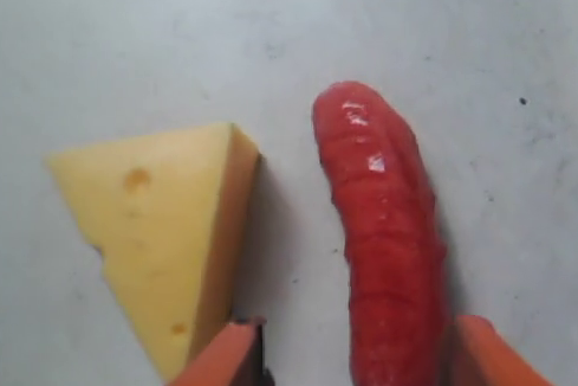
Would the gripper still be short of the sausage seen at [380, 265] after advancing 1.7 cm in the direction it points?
yep

